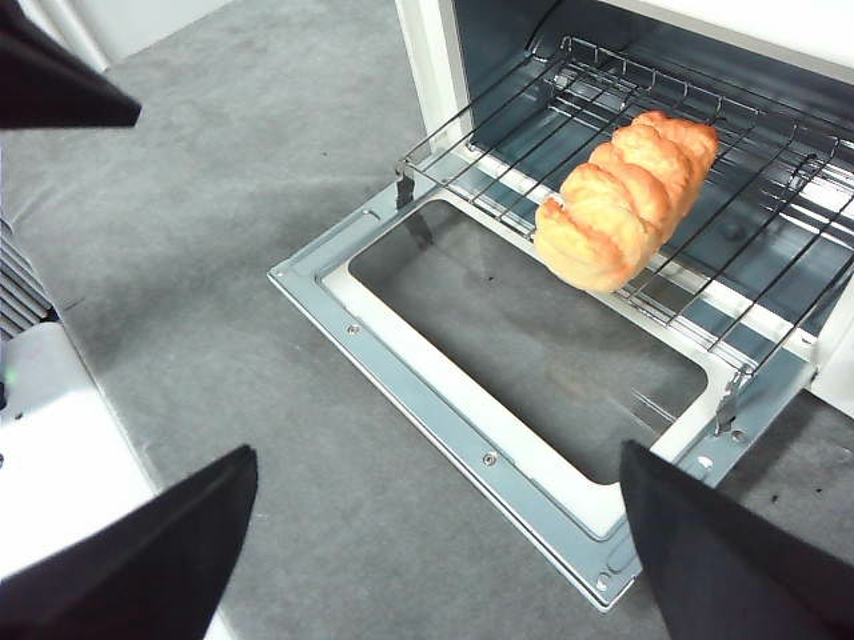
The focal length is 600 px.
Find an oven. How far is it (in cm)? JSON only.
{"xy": [526, 374], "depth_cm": 37.6}
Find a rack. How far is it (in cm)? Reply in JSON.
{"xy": [751, 272], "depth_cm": 36.6}
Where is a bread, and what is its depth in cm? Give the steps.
Position in the image: (621, 206)
Endpoints: (556, 274), (698, 124)
Size in pixels = √((698 − 556)² + (274 − 124)²) = 207 px
Real size ≈ 10.3 cm
Distance from the camera = focal length × real size ÷ size in pixels = 600 × 10.3 ÷ 207 = 29.9 cm
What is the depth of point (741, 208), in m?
0.394
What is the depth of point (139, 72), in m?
0.691
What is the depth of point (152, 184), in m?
0.562
